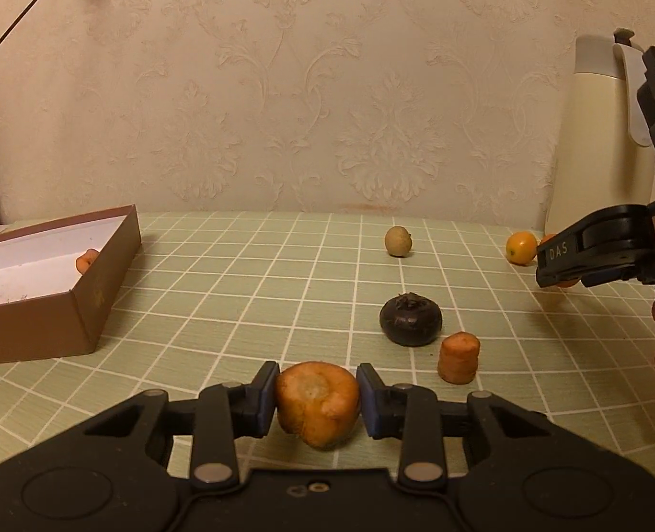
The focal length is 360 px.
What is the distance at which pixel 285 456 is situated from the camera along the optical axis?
13.6 centimetres

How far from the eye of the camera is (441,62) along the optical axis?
374 mm

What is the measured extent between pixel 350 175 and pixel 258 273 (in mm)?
214

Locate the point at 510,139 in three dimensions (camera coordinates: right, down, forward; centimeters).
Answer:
(23.7, -16.7, 40.1)

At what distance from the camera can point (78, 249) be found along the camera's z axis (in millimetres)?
342

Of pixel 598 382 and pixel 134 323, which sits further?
pixel 134 323

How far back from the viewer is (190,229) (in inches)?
15.70

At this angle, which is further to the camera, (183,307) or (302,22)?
(302,22)

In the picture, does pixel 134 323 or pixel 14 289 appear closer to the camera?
pixel 134 323

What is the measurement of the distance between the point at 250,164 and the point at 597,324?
1.421 feet

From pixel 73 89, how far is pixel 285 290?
51.4 centimetres

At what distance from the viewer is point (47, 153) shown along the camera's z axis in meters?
0.467

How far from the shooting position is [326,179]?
455 millimetres

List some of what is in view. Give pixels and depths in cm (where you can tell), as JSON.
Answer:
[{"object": "tan longan", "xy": [398, 242], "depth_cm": 31.9}, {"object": "thick carrot chunk", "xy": [318, 404], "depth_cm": 12.2}, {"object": "open brown box", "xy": [27, 292]}, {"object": "dark round fruit", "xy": [410, 319], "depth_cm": 20.4}]

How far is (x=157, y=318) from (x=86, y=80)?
0.460 meters

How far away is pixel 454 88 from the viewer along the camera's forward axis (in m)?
0.386

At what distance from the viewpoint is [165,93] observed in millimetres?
421

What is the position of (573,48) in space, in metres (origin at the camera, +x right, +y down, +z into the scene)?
(0.332, -0.299, 0.328)
